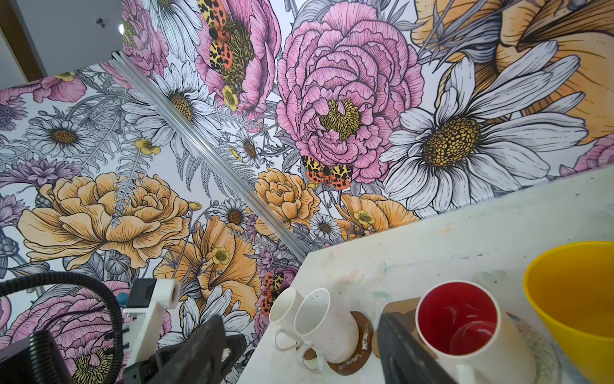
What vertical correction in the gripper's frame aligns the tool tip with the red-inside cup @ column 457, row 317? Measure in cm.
15.9 centimeters down

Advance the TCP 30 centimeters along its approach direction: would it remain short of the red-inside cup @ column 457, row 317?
no

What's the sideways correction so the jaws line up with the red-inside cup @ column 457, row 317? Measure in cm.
20.4 centimeters right

